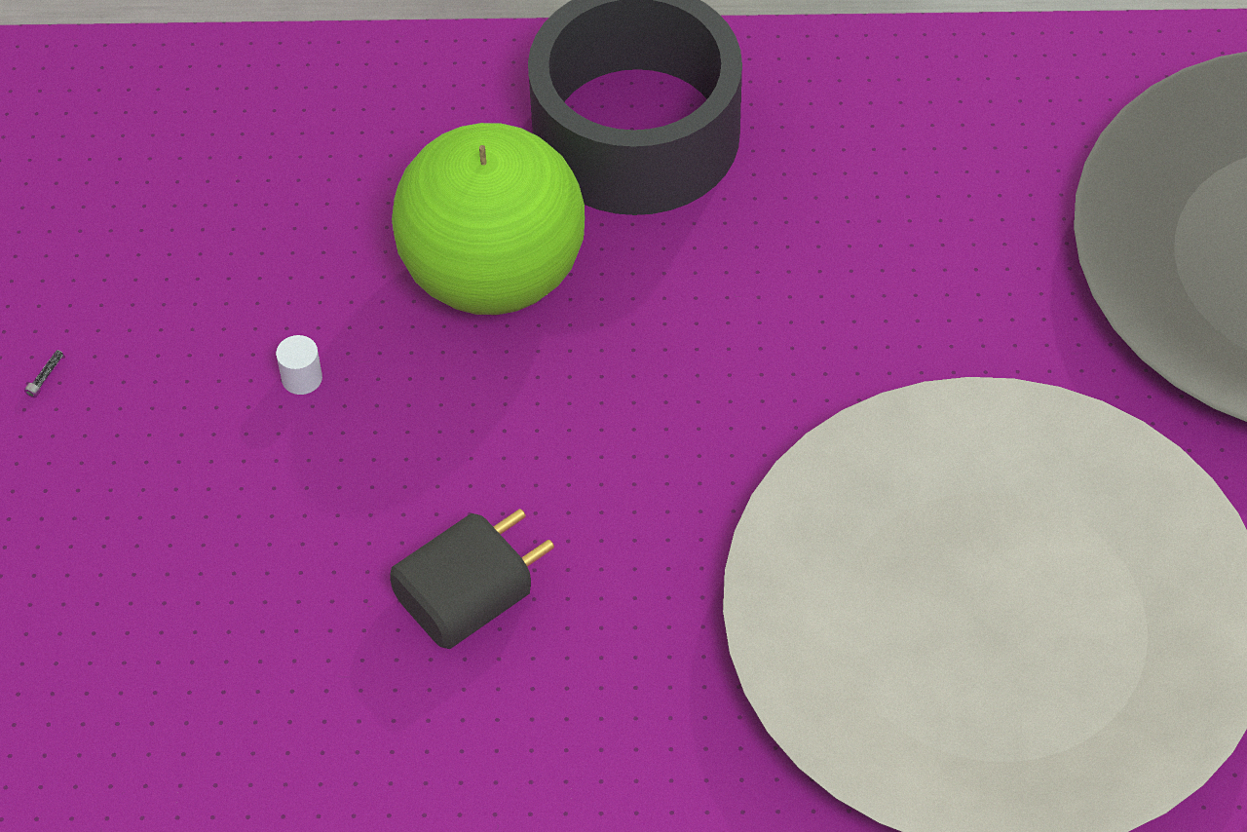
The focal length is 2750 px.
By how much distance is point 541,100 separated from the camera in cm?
120.2

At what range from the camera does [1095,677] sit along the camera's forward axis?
42.90 inches

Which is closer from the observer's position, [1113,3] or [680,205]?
[680,205]

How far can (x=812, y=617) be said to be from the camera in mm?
1102

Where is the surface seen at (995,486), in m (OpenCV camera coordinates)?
(0.154, 0.029, 1.139)

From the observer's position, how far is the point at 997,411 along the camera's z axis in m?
1.146

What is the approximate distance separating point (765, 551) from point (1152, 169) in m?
0.267

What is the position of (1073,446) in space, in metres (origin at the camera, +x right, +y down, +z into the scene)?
(0.186, 0.013, 1.139)

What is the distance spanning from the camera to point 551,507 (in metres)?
1.142

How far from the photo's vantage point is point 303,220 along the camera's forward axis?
1228 millimetres

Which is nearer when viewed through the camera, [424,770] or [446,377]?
[424,770]

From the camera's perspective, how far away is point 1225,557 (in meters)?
1.104

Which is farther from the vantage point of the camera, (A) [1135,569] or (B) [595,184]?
(B) [595,184]

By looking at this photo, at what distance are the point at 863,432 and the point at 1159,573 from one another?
0.437 ft

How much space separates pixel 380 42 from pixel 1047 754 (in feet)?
1.530

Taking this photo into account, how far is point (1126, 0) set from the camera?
7.872ft
